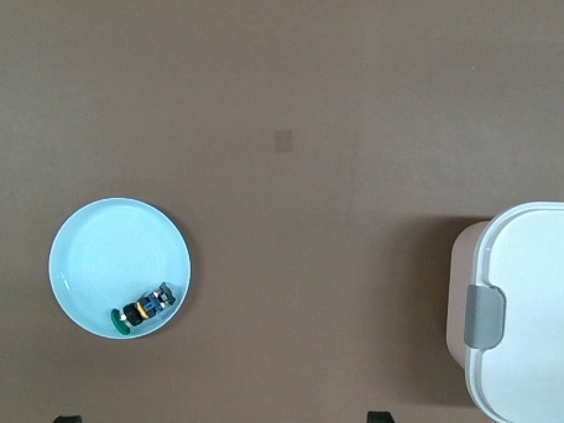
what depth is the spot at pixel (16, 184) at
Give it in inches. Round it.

24

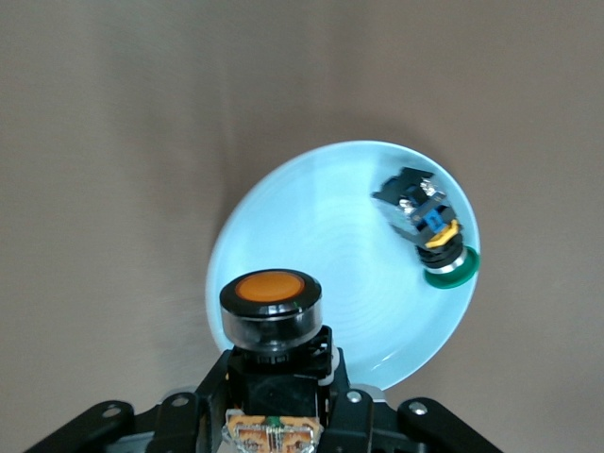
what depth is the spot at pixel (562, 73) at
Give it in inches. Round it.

10

